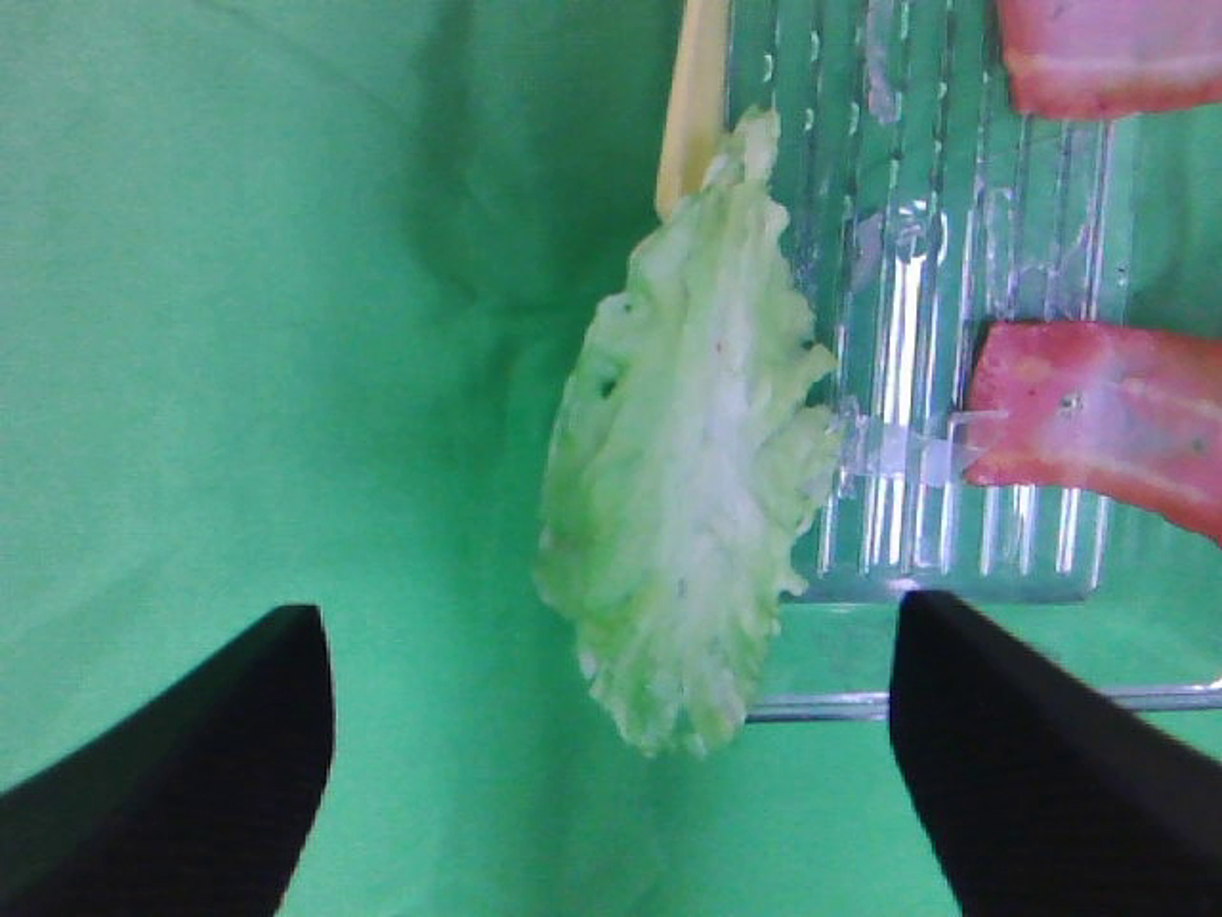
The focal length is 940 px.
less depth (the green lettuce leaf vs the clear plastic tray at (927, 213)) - The green lettuce leaf.
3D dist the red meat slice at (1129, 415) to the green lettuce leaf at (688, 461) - 13.1cm.
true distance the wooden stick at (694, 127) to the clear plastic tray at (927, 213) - 7.0cm.
